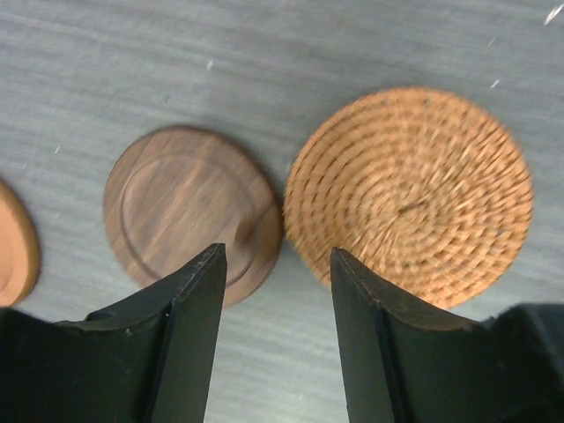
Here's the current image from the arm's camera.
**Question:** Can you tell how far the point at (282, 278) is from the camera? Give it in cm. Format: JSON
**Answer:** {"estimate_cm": 16.9}

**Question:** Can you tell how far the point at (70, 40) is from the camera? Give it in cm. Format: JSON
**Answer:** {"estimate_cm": 15.6}

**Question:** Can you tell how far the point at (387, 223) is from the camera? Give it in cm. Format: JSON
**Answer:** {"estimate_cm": 14.7}

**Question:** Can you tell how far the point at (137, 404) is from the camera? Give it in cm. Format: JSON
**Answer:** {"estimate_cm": 6.6}

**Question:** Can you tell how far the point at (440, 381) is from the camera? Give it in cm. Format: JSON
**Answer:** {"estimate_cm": 5.3}

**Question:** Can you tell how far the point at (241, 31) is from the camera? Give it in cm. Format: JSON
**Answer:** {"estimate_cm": 14.2}

